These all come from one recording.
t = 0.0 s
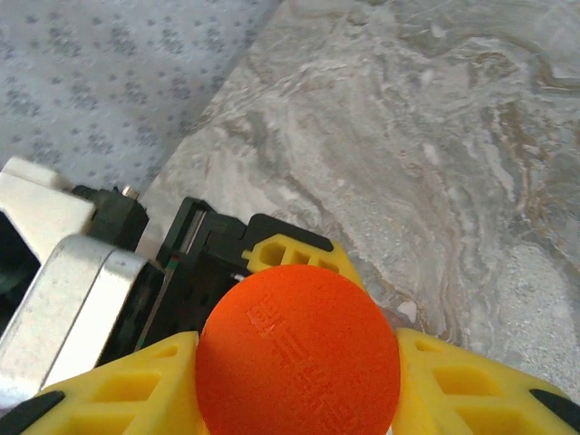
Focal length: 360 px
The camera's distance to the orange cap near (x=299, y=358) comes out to 7.8 centimetres.
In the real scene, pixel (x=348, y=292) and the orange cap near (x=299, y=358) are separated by 1.9 centimetres, point to point.
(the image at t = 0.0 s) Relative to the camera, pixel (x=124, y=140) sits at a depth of 68.2 centimetres.
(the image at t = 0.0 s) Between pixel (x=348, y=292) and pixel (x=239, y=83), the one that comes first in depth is pixel (x=348, y=292).
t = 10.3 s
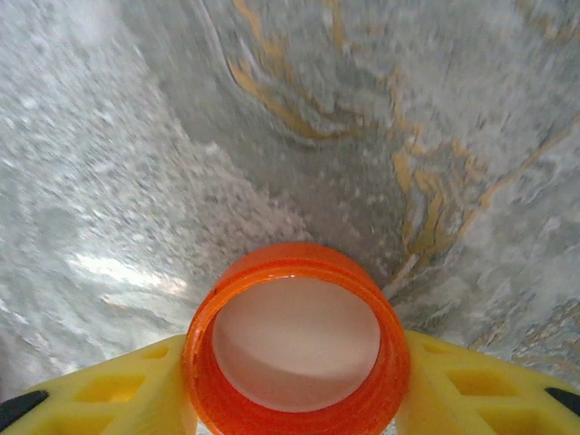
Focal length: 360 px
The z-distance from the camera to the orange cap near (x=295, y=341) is 9.3 centimetres.
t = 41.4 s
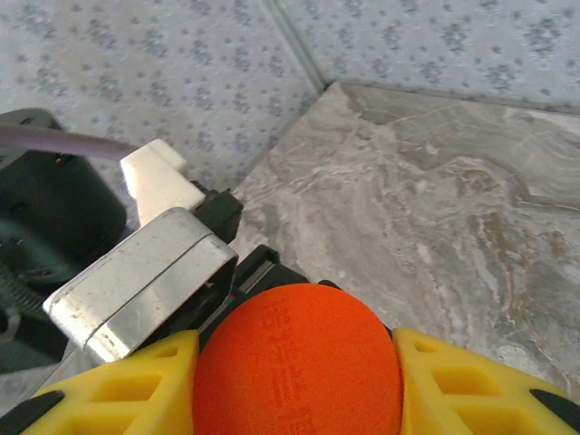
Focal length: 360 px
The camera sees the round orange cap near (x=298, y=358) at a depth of 7.7 centimetres.
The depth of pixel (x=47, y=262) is 15.6 centimetres.
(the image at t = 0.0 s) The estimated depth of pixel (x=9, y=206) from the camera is 10.0 centimetres.
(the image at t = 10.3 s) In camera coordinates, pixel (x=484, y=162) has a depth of 8.4 centimetres.
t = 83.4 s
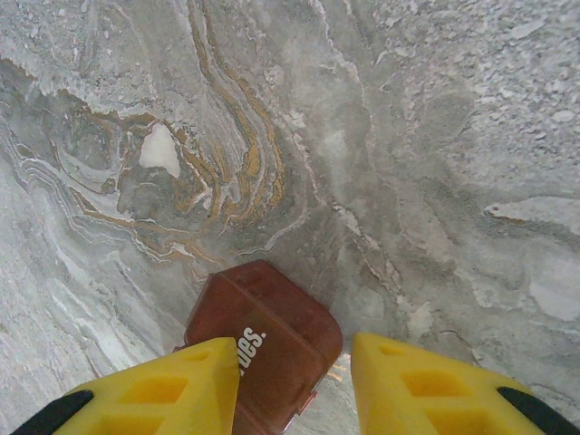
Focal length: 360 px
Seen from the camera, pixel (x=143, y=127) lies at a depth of 13.4 centimetres.
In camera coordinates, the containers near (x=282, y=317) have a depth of 8.9 centimetres.
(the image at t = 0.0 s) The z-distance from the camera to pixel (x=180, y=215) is 16.6 centimetres.
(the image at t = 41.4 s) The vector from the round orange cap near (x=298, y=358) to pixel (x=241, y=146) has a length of 76.8 centimetres.
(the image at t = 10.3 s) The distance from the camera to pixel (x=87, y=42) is 8.2 centimetres.
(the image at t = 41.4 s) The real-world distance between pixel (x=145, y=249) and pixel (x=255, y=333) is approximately 3.3 centimetres.
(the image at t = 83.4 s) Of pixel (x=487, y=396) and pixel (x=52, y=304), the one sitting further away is pixel (x=52, y=304).
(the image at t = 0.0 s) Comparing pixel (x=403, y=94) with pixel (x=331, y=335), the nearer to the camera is pixel (x=331, y=335).
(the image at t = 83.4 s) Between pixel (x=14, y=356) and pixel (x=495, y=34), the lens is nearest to pixel (x=495, y=34).
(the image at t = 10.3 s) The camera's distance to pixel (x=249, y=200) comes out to 9.2 centimetres.
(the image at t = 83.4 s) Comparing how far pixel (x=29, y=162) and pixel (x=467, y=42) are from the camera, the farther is pixel (x=29, y=162).
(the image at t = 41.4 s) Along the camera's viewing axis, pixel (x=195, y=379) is 6.8 centimetres out.
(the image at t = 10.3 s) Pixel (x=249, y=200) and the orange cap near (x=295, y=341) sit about 3.9 centimetres from each other.
